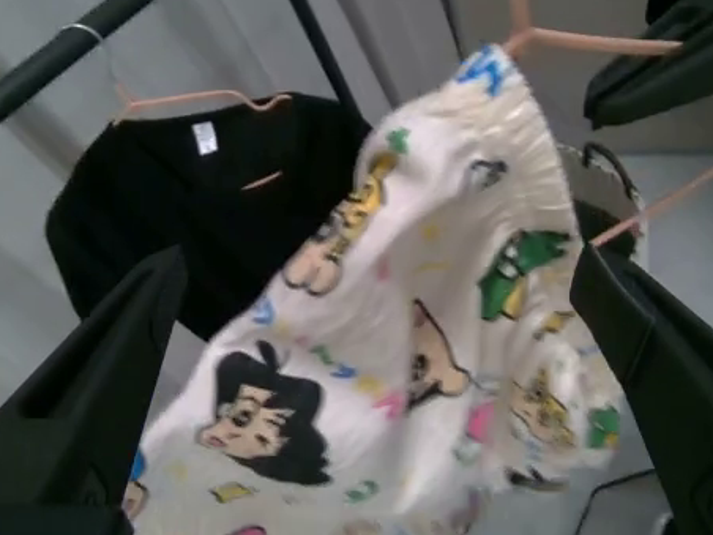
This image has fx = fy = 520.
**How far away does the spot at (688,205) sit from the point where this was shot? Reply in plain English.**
It's about 136.1cm away.

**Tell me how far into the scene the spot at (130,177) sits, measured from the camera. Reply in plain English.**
The spot at (130,177) sits about 55.4cm away.

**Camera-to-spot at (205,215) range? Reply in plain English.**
I'd estimate 58.1cm.

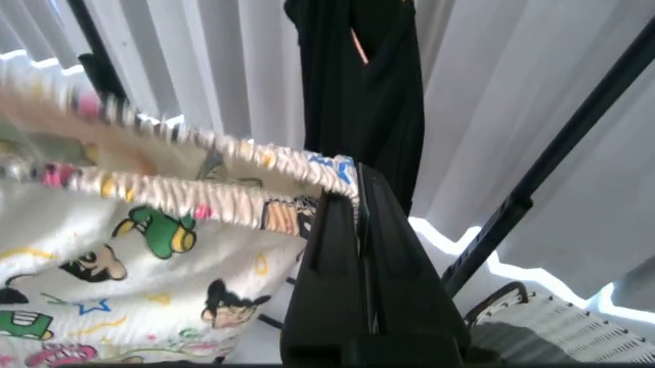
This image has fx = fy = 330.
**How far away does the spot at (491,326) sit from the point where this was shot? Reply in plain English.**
It's about 79.6cm away.

